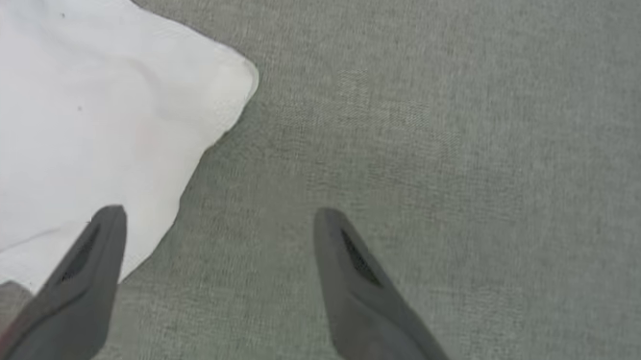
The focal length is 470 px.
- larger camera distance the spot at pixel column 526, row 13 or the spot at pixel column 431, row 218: the spot at pixel column 526, row 13
